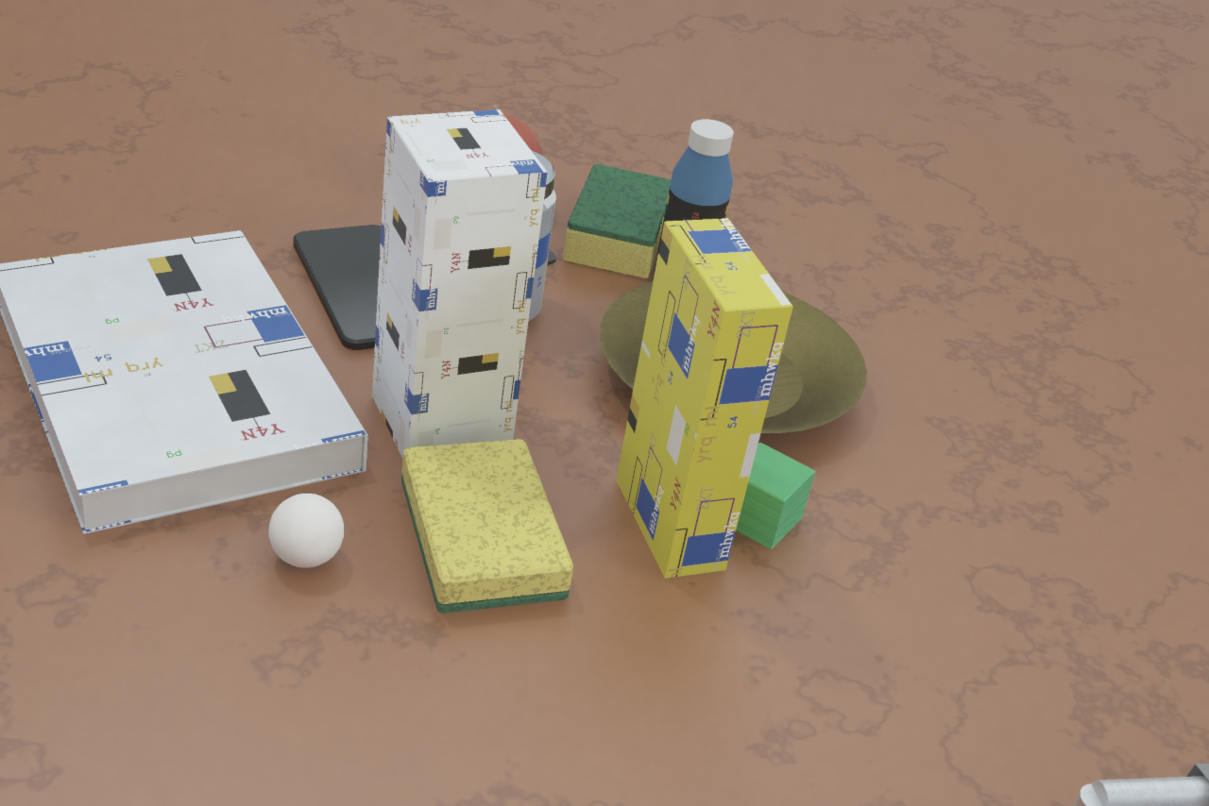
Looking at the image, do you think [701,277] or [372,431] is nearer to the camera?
[701,277]

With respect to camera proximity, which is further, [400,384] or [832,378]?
[832,378]

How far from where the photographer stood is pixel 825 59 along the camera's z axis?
4.803ft

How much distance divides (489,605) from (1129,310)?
61.9 centimetres

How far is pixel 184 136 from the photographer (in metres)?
1.160

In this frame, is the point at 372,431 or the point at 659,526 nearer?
the point at 659,526

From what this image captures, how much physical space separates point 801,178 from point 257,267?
1.619ft

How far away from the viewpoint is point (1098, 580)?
880 mm

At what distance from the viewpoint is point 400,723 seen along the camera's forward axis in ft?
2.364

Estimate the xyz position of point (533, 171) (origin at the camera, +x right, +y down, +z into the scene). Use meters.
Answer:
(-0.038, -0.124, 0.782)

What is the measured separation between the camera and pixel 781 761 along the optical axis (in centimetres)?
73.5

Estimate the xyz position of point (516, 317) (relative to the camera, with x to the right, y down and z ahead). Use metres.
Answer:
(-0.050, -0.049, 0.837)

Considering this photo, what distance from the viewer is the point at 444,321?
818 millimetres

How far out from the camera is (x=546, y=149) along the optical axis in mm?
1227

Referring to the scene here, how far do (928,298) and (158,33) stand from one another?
713 millimetres

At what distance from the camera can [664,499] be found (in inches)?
32.22

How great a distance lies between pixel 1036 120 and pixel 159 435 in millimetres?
938
